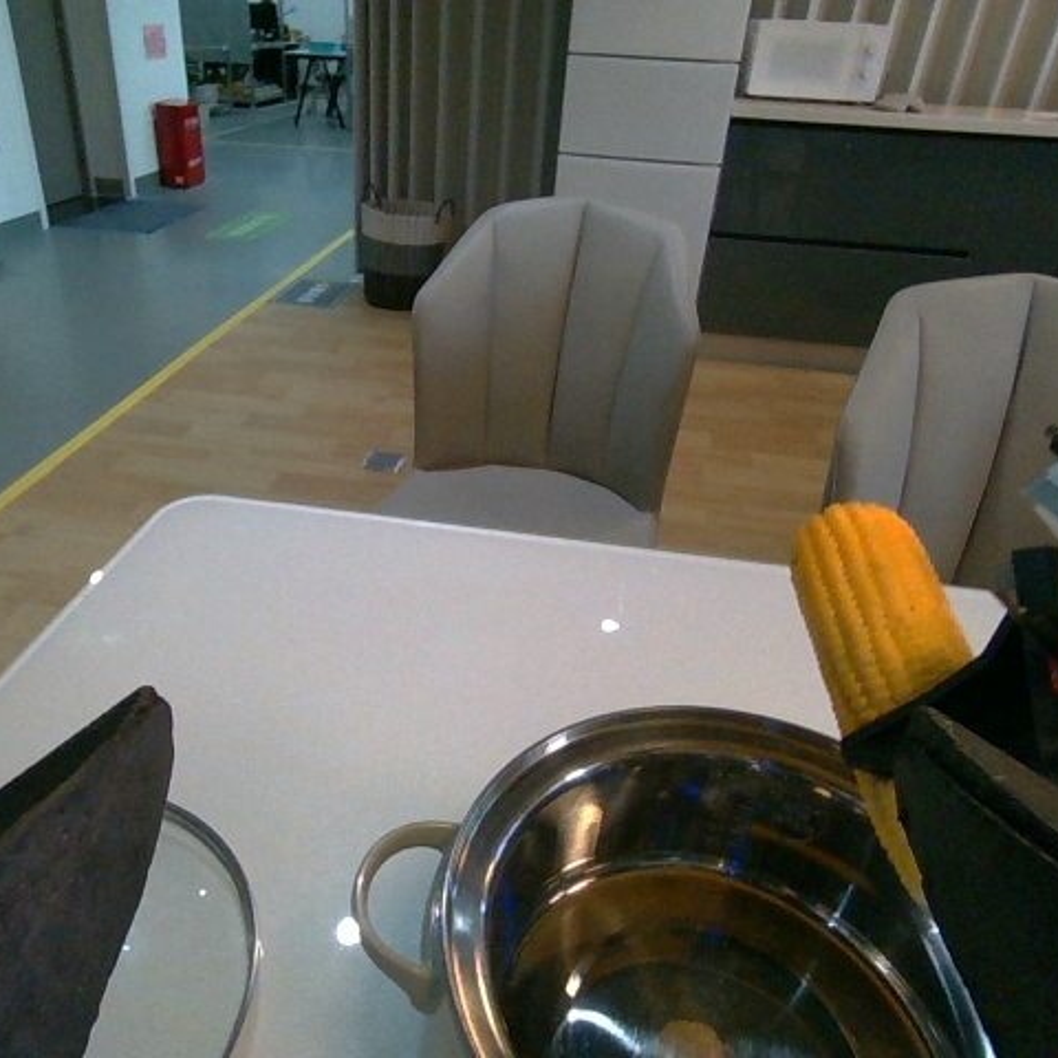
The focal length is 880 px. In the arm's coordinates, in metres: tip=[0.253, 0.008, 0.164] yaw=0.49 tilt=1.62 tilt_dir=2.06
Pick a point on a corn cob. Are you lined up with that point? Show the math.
Corn cob: at (876, 602)
Where the gripper would land if lowered vertically: below the picture
Offset right in the picture ≈ 0.124 m
Offset up in the picture ≈ 0.148 m
Picture right, in the arm's axes = (cos(yaw), sin(yaw)) = (cos(0.49), sin(0.49)) = (0.882, 0.471)
Picture up, in the arm's axes = (-sin(yaw), cos(yaw)) = (-0.471, 0.882)
Move = offset right × picture right + offset up × picture up = 0.124 × (0.882, 0.471) + 0.148 × (-0.471, 0.882) = (0.040, 0.189) m
Goal = tip + move = (0.253, 0.008) + (0.040, 0.189) = (0.293, 0.197) m
Distance to move = √(0.040² + 0.189²) = 0.193 m
Lined up (within 0.02 m)? 0.193 ≥ 0.02, so no
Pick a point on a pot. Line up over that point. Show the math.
Pot: at (486, 871)
Where the gripper would land if lowered vertically: below the picture
Offset right in the picture ≈ 0.013 m
Offset up in the picture ≈ 0.169 m
Picture right, in the arm's axes = (cos(yaw), sin(yaw)) = (cos(0.49), sin(0.49)) = (0.882, 0.471)
Picture up, in the arm's axes = (-sin(yaw), cos(yaw)) = (-0.471, 0.882)
Move = offset right × picture right + offset up × picture up = 0.013 × (0.882, 0.471) + 0.169 × (-0.471, 0.882) = (-0.068, 0.155) m
Goal = tip + move = (0.253, 0.008) + (-0.068, 0.155) = (0.185, 0.163) m
Distance to move = √((-0.068)² + 0.155²) = 0.169 m
Lined up before moving (within 0.02 m)? 0.169 ≥ 0.02, so no
